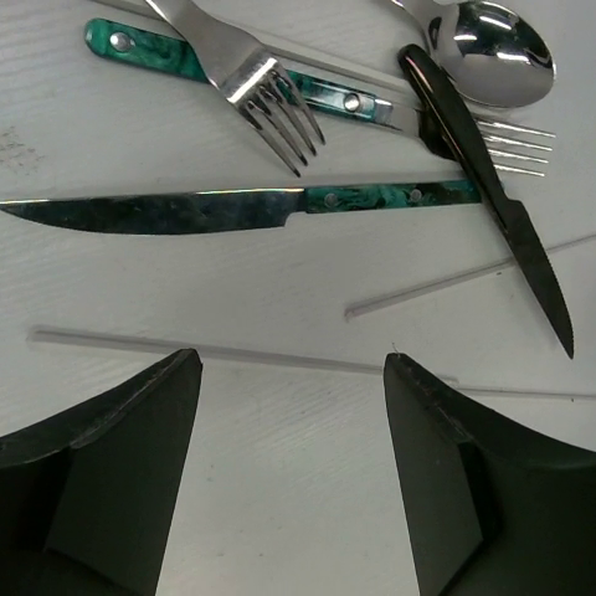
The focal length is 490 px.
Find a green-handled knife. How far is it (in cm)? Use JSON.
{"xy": [206, 211], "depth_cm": 20.2}
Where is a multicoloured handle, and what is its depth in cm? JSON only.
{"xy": [112, 40], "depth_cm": 16.6}
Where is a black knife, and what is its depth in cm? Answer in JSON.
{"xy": [430, 81], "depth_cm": 21.6}
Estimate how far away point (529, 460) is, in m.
0.067
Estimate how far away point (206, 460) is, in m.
0.245
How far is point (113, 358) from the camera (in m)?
0.209
